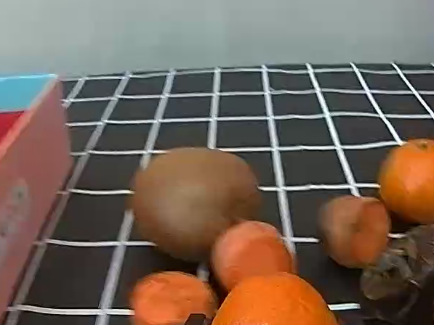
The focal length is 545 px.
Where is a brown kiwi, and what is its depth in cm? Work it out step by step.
Location: (195, 201)
Endpoints: (147, 240), (238, 157)
Span in pixels = √((238 - 147)² + (240 - 157)²) = 123 px
True span ≈ 5.1 cm
Distance = focal length · true span / span in pixels = 545 · 5.1 / 123 = 22.6 cm
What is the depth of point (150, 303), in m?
0.18
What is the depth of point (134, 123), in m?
0.36
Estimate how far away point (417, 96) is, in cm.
40.8
